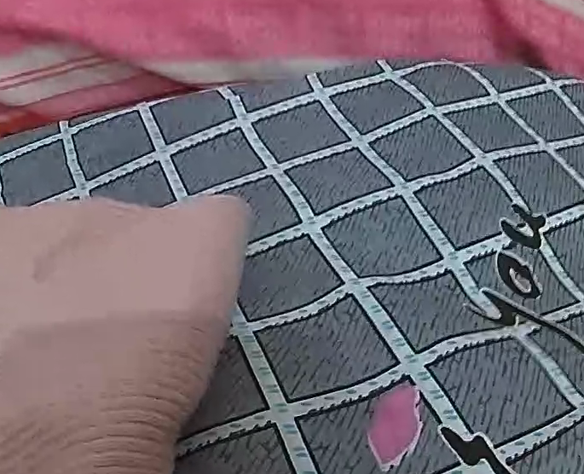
(1) At what distance from the camera does the point at [347, 264] appear in centimeters? Round it. Reply in plain English.
Solution: Estimated at 19 cm.
(2) how far the point at [478, 207] from the point at [259, 191]
(Unit: centimeters) Round it. Reply in plain English.
Solution: 9 cm or so.
(3) closest to cam between the point at [410, 396] and the point at [91, 148]? Reply in plain English.
Solution: The point at [410, 396] is closer to the camera.
(4) Is the point at [569, 292] nearer to the point the photo was taken from than the point at [478, 207]? True or false?
Solution: true
(5) Quick one: depth of the point at [91, 118] in centimeters? Round it. Reply in plain English.
Solution: Close to 26 cm.
